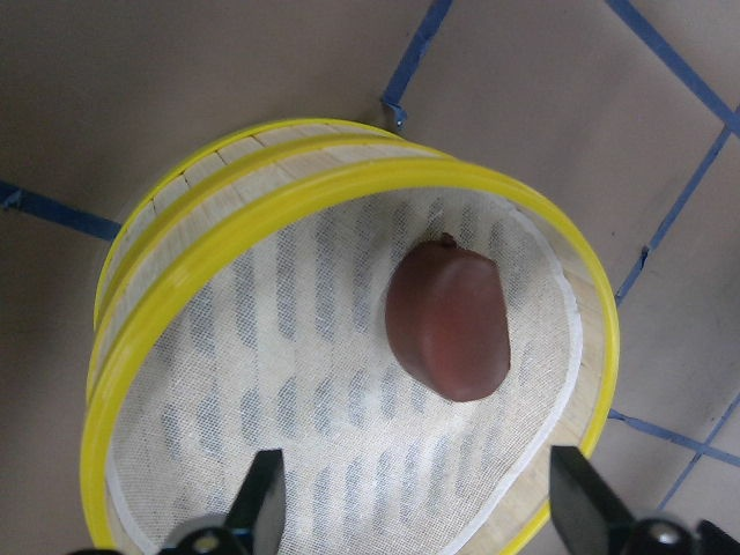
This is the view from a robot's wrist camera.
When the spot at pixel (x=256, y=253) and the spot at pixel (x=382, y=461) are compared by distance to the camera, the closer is the spot at pixel (x=256, y=253).
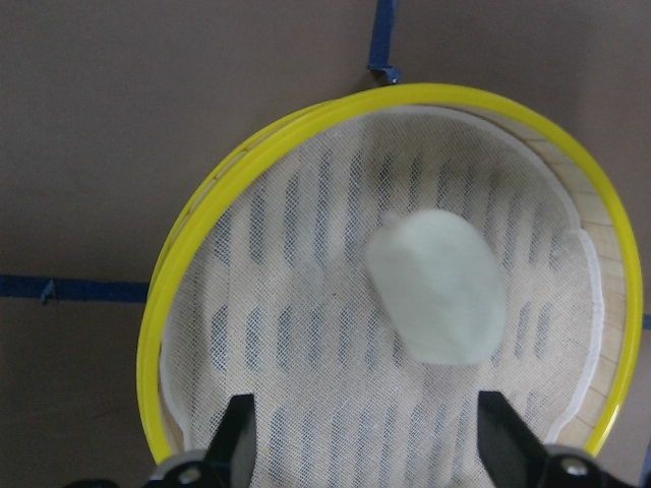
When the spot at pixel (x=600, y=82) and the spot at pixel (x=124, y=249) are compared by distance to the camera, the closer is the spot at pixel (x=124, y=249).
